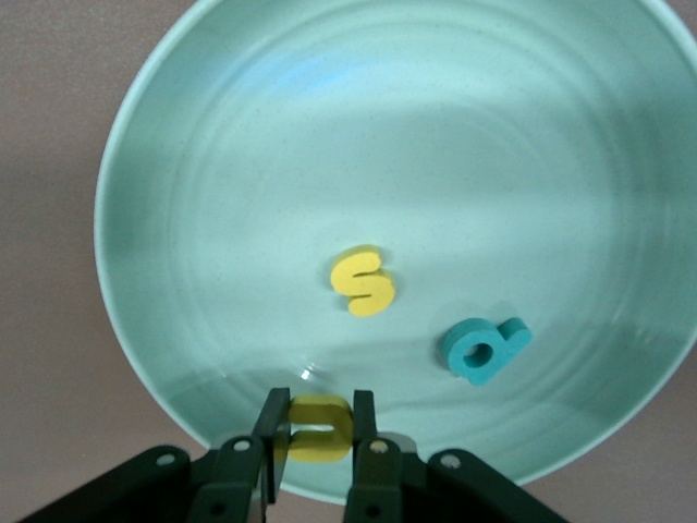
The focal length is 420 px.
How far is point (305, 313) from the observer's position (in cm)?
16.2

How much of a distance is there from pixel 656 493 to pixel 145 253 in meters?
0.26

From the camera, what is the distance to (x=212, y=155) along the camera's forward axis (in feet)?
0.45

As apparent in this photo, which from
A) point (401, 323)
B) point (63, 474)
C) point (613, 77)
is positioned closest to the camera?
point (613, 77)

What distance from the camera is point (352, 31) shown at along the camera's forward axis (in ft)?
0.40

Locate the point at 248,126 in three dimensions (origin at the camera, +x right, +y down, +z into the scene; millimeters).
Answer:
(-33, -44, 134)

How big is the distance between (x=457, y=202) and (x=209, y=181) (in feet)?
0.28

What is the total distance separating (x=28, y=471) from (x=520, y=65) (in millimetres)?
270

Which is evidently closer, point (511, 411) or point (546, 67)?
point (546, 67)

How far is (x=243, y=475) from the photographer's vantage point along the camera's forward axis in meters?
0.10

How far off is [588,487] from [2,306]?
27.4 centimetres

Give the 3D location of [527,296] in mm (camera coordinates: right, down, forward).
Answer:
(67, 13, 160)

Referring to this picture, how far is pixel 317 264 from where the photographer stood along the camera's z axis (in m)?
0.15

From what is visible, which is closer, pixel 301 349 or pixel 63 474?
pixel 301 349

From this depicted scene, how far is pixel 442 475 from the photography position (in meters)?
0.10

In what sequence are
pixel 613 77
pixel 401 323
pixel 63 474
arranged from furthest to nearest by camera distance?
pixel 63 474, pixel 401 323, pixel 613 77

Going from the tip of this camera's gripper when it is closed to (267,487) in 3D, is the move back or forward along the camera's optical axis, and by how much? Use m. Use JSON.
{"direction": "back", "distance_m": 0.041}

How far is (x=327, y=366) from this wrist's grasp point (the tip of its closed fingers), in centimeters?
1.9

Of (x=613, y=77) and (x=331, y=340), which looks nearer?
(x=613, y=77)

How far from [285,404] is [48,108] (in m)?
0.13

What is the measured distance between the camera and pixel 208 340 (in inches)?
6.37

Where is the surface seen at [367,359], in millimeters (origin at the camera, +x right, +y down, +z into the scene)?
(7, 39, 171)

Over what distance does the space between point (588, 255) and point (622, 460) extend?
11.4cm

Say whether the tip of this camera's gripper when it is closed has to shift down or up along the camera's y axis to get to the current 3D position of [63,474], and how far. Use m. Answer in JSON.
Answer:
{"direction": "down", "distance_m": 0.042}

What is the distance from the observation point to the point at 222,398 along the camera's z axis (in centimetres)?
16.7

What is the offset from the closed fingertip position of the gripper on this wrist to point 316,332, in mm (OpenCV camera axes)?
(-3, -32, 2)

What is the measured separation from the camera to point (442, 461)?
0.11m
